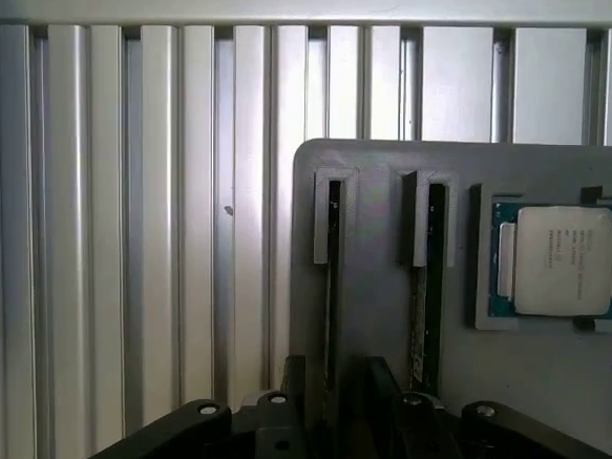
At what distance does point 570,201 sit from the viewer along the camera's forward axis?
0.561 ft

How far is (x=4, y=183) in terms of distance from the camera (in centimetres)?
18.1

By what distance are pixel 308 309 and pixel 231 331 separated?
38 mm

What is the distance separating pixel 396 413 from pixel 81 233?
15.3cm

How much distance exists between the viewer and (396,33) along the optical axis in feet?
0.588

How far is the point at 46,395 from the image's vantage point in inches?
7.18

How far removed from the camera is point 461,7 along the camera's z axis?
179 millimetres

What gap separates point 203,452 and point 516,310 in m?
0.127

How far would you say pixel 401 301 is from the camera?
17.1 centimetres

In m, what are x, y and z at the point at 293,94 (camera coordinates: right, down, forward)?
(-0.005, -0.059, 0.181)

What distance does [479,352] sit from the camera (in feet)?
0.563

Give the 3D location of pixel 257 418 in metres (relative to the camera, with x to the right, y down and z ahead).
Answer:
(-0.012, 0.045, 0.097)

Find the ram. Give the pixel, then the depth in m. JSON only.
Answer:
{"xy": [332, 301], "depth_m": 0.162}

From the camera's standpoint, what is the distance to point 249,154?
0.181 metres

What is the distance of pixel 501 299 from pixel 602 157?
75 millimetres

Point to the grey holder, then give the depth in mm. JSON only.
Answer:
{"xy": [374, 169], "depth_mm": 172}
